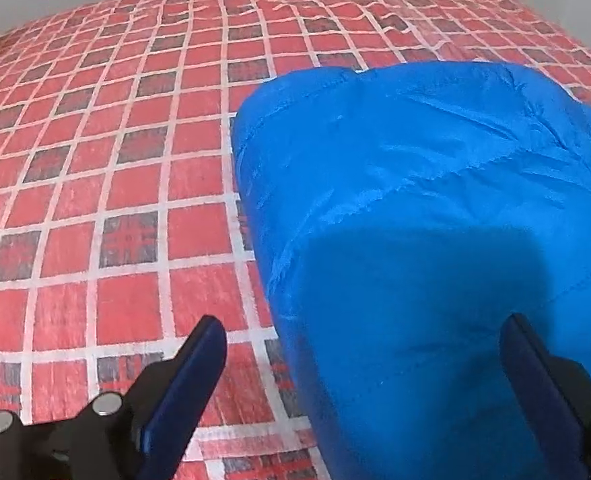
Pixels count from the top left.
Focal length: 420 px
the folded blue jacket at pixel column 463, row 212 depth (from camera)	15.0 cm
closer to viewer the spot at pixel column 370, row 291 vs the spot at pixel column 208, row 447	The spot at pixel column 370, row 291
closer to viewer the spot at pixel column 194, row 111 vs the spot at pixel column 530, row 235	The spot at pixel column 530, row 235
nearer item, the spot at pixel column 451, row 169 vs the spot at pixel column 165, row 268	The spot at pixel column 451, row 169
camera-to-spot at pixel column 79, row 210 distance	26.9 cm
